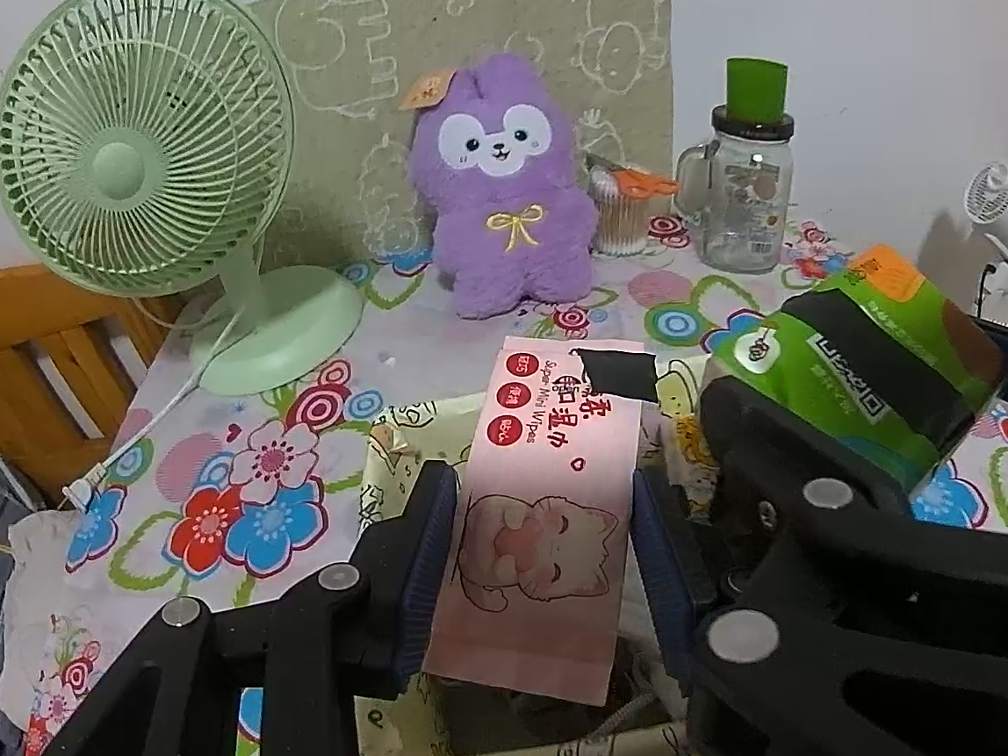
If this shot were displayed mirrored, like a selfie preview, is the green desk fan on the right or left of the purple plush? Return JSON.
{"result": "right"}

Taking horizontal pixel position as a number rising toward the right, does the green desk fan score lower than the purple plush? Return JSON.
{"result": "yes"}

